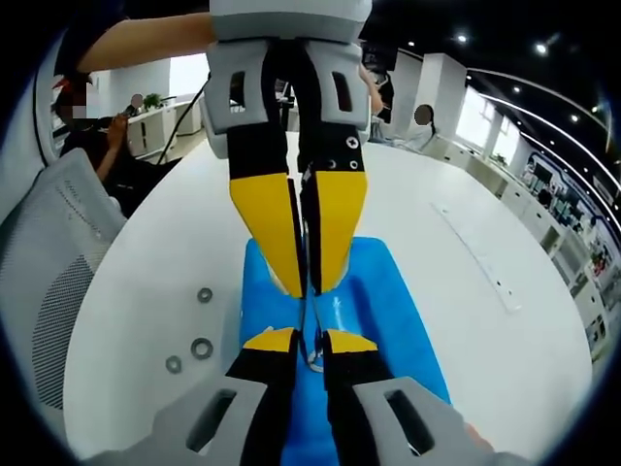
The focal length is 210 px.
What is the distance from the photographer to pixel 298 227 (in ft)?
0.25

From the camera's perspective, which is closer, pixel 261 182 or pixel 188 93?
pixel 261 182

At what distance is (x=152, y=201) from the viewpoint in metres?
0.27

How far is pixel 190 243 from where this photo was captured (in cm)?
21.7

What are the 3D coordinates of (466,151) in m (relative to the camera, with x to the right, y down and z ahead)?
(2.204, -1.230, 2.156)

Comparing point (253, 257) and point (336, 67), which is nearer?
point (336, 67)

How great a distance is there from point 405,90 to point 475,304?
4.61 meters

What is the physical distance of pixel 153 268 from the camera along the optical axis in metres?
0.18

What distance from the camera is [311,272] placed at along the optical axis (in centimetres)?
8.1

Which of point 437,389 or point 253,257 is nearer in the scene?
point 437,389

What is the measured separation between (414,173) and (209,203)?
547 millimetres

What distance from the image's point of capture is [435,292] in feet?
0.70

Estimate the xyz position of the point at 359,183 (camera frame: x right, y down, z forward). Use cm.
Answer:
(1.8, -2.1, 7.5)

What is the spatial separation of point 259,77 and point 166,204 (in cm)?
29.1

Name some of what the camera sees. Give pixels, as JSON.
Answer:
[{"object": "tweezers", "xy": [303, 321]}]

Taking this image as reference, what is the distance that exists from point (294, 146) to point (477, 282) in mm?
546

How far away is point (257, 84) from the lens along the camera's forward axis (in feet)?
0.22

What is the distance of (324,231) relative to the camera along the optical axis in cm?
7.5
